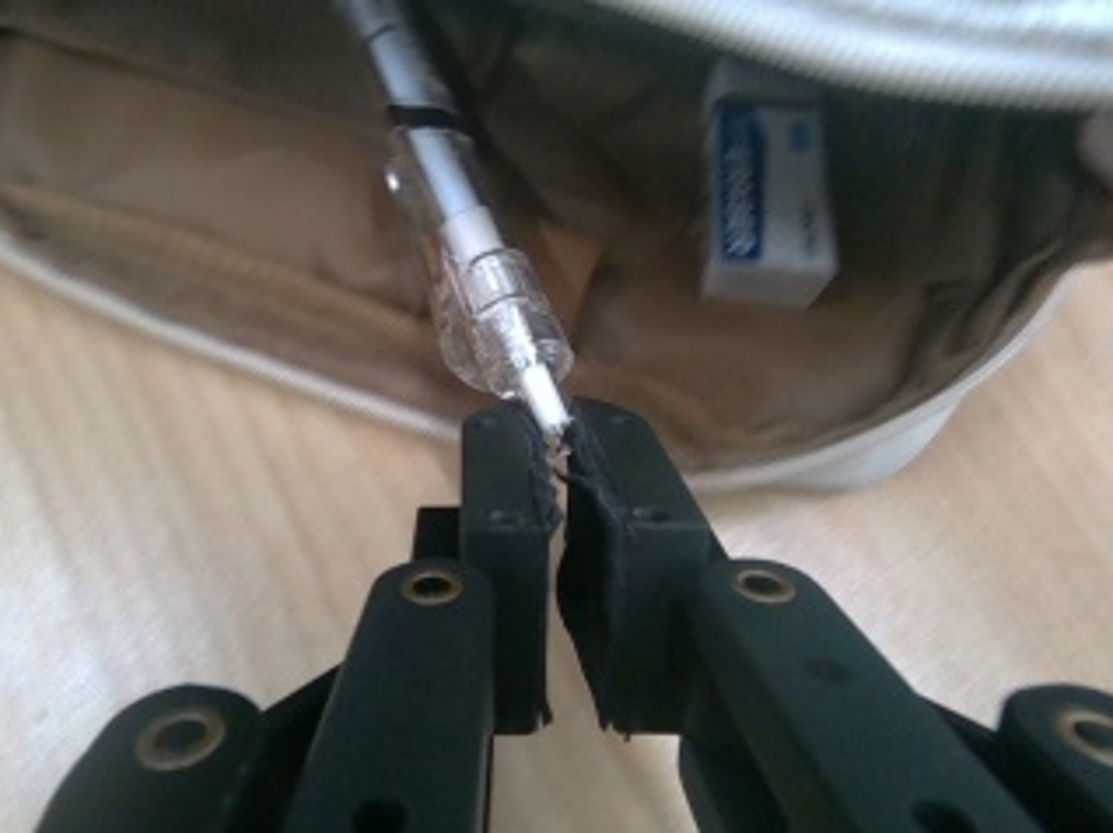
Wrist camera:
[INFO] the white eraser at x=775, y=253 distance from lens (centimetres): 11
